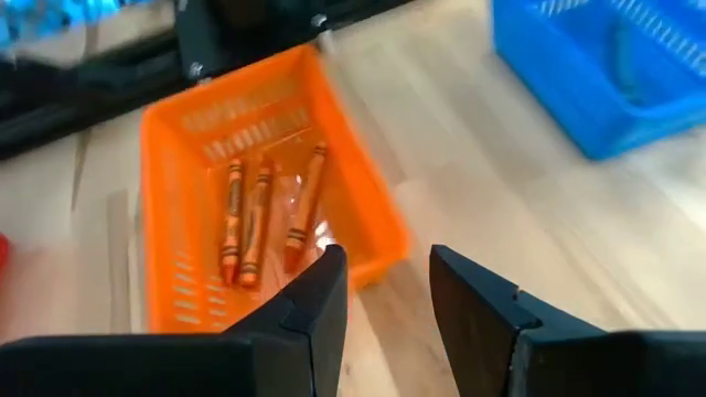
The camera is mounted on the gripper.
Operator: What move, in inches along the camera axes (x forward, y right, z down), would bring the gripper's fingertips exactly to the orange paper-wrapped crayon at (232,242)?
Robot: (4.3, -3.5, 0.3)
